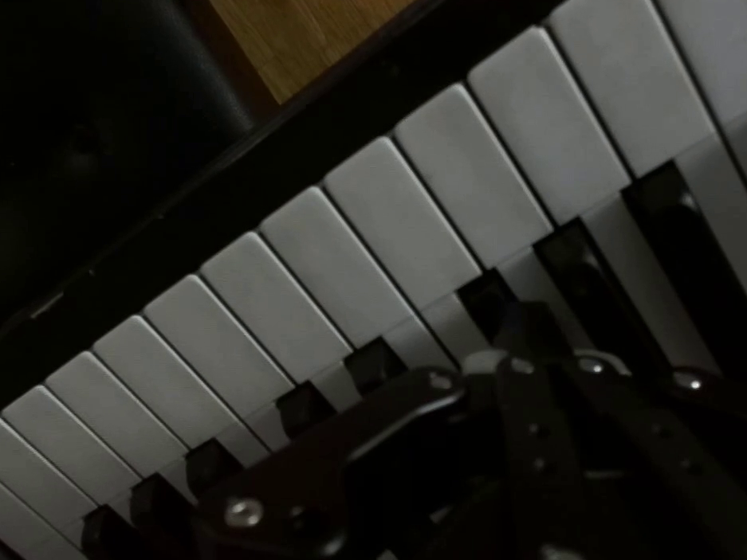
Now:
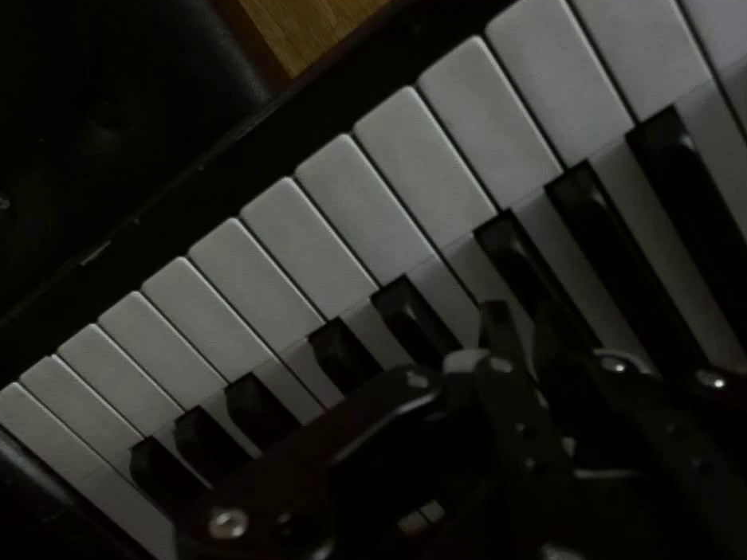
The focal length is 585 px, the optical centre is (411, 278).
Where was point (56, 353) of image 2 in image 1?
[0, 416]
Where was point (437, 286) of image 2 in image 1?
[416, 349]
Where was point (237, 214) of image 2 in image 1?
[197, 271]
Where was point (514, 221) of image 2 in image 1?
[500, 281]
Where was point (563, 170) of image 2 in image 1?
[553, 227]
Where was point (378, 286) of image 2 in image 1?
[351, 348]
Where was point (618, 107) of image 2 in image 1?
[612, 162]
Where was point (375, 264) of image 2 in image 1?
[348, 325]
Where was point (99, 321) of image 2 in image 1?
[47, 383]
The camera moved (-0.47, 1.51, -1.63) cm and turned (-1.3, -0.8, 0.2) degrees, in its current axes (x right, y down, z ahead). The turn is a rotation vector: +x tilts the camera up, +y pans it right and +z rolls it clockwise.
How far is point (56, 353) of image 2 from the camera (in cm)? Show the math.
Match in image 1: (0, 416)
Lens distortion: small
With the camera's turn undone = (0, 416) rotated by (1.3, 0.8, -0.2) degrees = (15, 402)
Disparity in y = 402 - 353 = 49 px
Pixels from centre = 402 - 278 = 124 px
Depth = (focal length · move down - pixels from centre · move ahead) / disparity = (585 · 1.51 - 124 · (-1.63)) / 49 = (883.35 - (-202.12)) / 49 = 1085.47 / 49 = 22.2 cm
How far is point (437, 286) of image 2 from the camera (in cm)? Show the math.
Match in image 1: (416, 349)
Lens distortion: small
With the camera's turn undone = (416, 349) rotated by (1.3, 0.8, -0.2) degrees = (424, 336)
Disparity in y = 336 - 286 = 50 px
Pixels from centre = 336 - 278 = 58 px
Depth = (focal length · move down - pixels from centre · move ahead) / disparity = (585 · 1.51 - 58 · (-1.63)) / 50 = (883.35 - (-94.54)) / 50 = 977.89 / 50 = 19.6 cm
